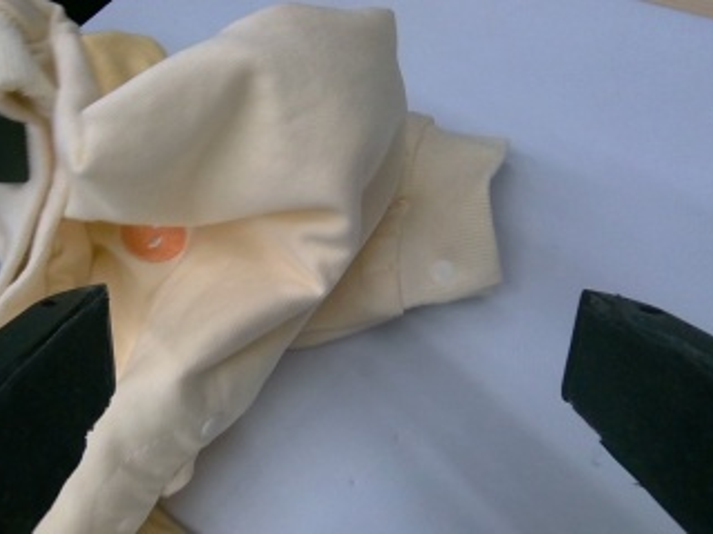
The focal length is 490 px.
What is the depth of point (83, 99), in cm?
13.4
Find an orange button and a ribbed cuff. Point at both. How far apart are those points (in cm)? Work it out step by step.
Orange button: pixel (152, 241), depth ≈ 17.4 cm
Ribbed cuff: pixel (453, 239), depth ≈ 18.8 cm
Difference in the image plane ≈ 11.3 cm
Depth difference = 18.8 - 17.4 = 1.4 cm
Total distance = √(difference in the image plane² + depth difference²) = √(11.3² + 1.4²) = 11.4 cm
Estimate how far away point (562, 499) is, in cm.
15.0
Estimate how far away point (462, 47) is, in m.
0.248
